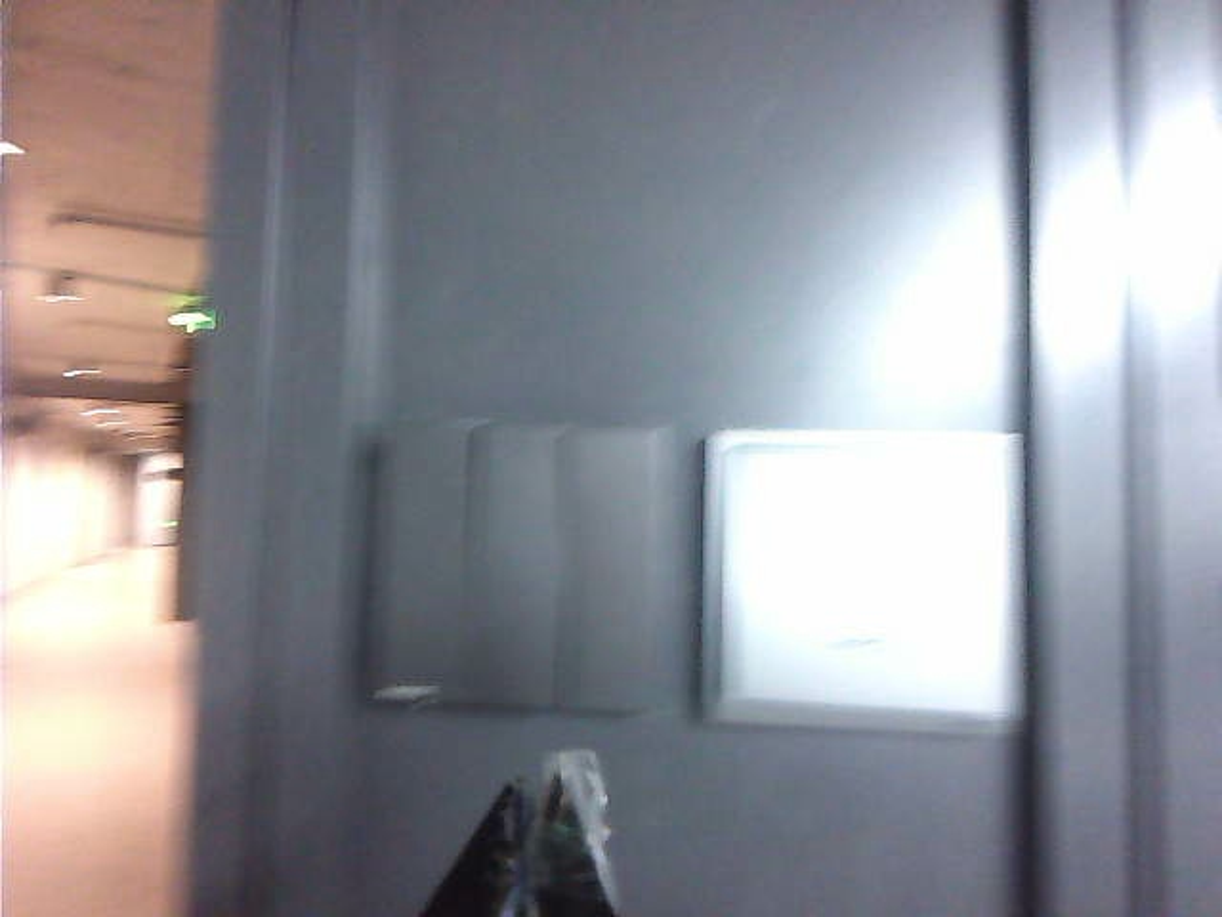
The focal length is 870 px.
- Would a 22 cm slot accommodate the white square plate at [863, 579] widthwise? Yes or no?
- yes
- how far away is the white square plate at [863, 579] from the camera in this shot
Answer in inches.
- 12 in
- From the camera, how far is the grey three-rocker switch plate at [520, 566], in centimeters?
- 31 cm
